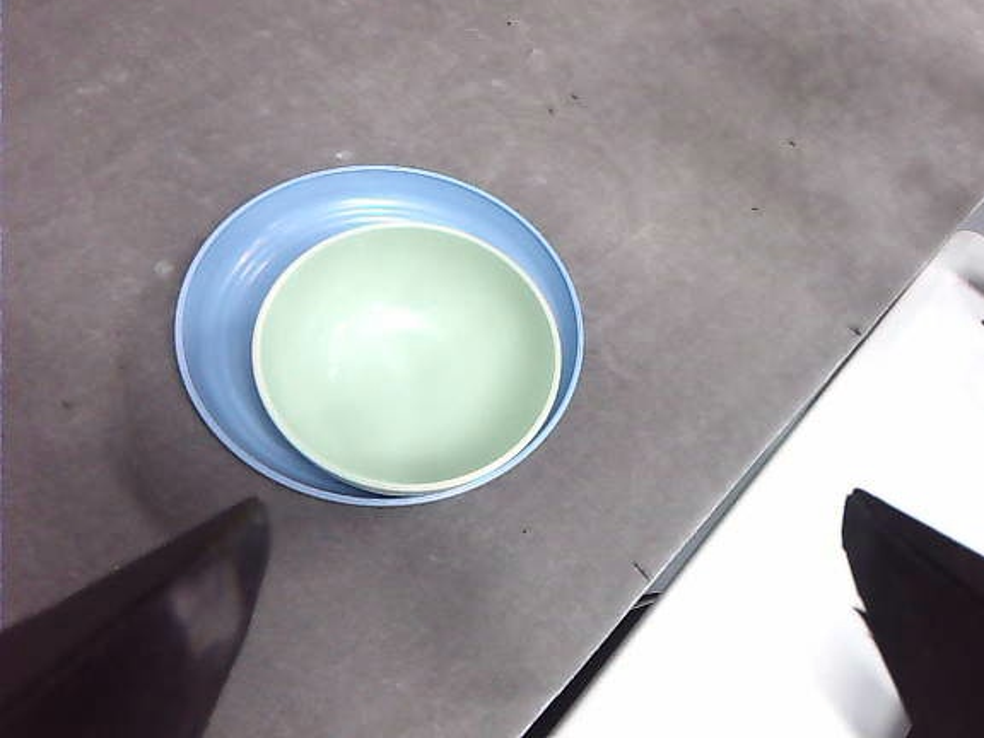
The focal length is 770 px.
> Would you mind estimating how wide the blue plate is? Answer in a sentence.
The blue plate has a width of 20.2 cm.
